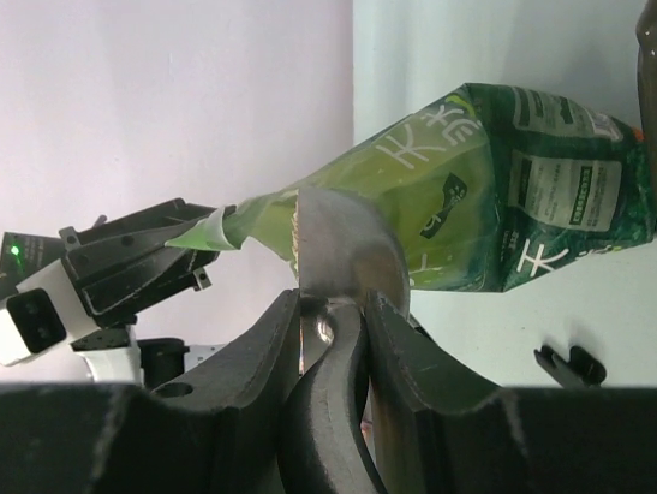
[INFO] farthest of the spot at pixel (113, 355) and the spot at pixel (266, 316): the spot at pixel (113, 355)
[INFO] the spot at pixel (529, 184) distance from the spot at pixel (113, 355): 19.7 inches
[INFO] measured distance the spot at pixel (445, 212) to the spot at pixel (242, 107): 28.1 inches
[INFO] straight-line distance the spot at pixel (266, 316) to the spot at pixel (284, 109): 33.9 inches
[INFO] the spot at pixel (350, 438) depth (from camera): 3.3 inches
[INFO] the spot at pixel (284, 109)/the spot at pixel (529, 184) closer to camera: the spot at pixel (529, 184)
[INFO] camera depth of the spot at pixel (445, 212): 10.8 inches
